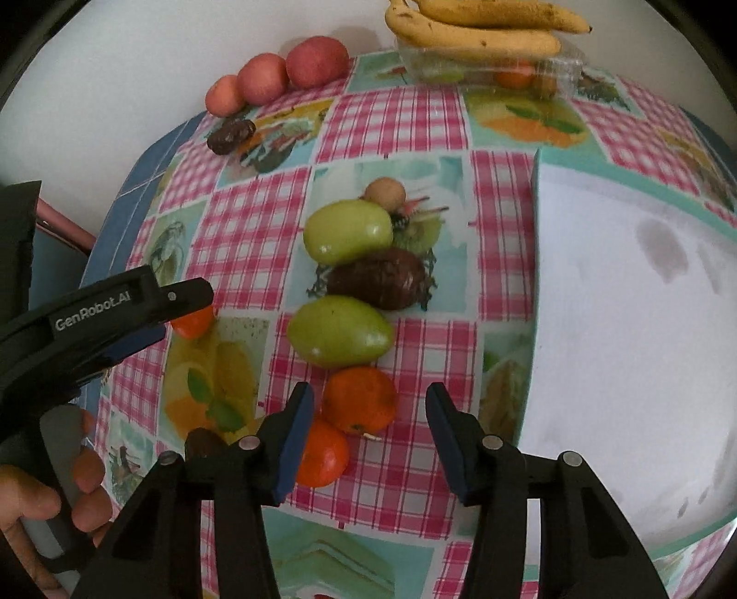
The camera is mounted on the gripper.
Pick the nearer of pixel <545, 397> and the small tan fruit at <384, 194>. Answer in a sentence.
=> Between pixel <545, 397> and the small tan fruit at <384, 194>, the one that comes first in depth is pixel <545, 397>.
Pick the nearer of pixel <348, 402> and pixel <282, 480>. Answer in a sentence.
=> Between pixel <348, 402> and pixel <282, 480>, the one that comes first in depth is pixel <282, 480>.
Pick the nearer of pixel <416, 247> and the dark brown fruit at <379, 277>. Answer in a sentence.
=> Between pixel <416, 247> and the dark brown fruit at <379, 277>, the one that comes first in depth is the dark brown fruit at <379, 277>.
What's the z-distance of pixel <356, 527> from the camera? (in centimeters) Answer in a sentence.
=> Looking through the camera, pixel <356, 527> is about 13.0 cm away.
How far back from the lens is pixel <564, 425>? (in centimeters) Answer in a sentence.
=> Pixel <564, 425> appears at a camera distance of 11.2 cm.
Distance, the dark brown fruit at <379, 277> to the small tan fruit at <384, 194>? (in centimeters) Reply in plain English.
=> Straight-line distance, the dark brown fruit at <379, 277> to the small tan fruit at <384, 194>: 5.9 cm.
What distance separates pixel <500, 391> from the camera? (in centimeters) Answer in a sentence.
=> The picture puts pixel <500, 391> at a depth of 13.1 cm.
